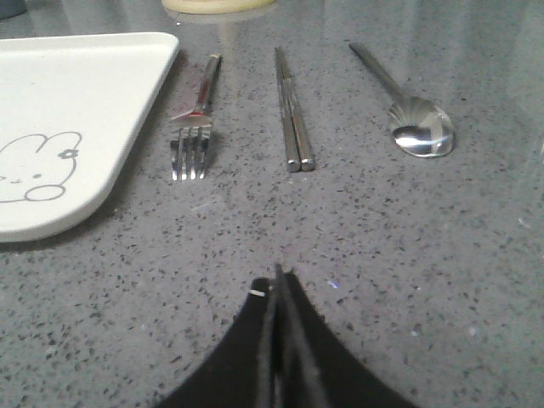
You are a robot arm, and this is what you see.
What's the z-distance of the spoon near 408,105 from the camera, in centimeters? 27.4 cm
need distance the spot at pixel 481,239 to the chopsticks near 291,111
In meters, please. 0.142 m
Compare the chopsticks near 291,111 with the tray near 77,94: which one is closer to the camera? the chopsticks
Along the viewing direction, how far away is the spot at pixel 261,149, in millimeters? 247 mm
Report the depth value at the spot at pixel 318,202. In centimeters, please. 20.5 cm
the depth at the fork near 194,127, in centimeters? 24.1 cm
